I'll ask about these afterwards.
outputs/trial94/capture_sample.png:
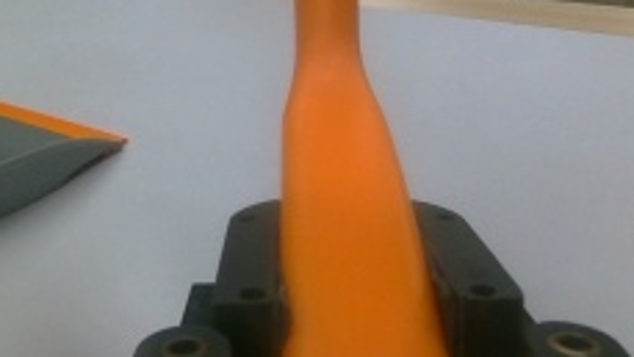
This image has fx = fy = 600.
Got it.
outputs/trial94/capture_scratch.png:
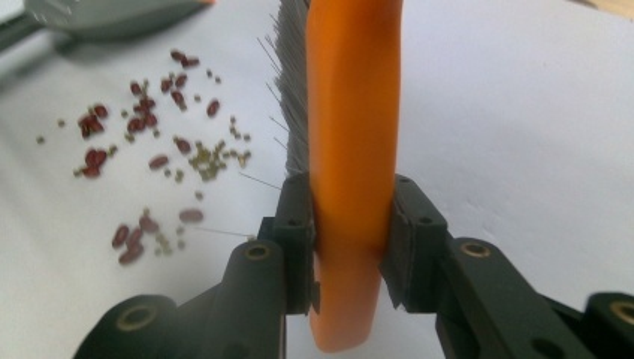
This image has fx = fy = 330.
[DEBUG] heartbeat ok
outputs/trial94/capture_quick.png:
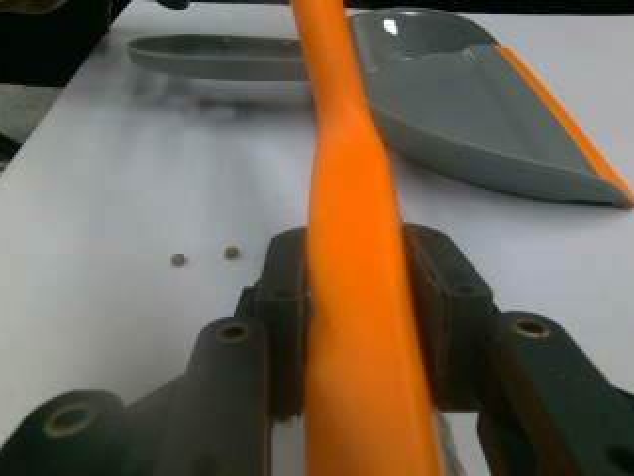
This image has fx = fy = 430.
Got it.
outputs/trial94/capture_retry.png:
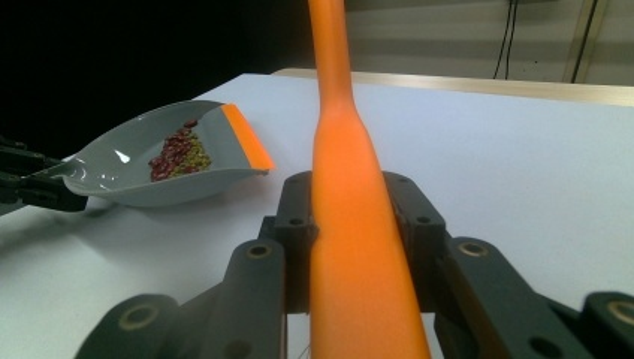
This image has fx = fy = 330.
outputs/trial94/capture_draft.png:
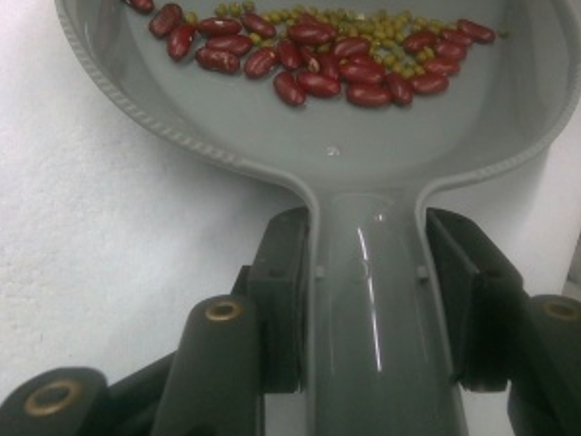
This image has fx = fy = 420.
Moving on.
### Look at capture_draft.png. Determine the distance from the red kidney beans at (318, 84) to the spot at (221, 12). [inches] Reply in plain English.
They're about 2.2in apart.

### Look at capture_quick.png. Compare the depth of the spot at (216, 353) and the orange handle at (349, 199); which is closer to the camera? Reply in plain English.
It looks like the spot at (216, 353) is nearer.

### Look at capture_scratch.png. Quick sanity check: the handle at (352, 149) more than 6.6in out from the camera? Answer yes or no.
no

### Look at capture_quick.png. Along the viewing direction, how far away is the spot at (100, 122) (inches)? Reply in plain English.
9.5in.

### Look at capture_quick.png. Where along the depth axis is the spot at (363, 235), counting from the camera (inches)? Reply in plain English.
3.5in or so.

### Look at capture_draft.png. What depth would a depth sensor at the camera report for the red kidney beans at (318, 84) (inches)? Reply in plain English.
5.7in.

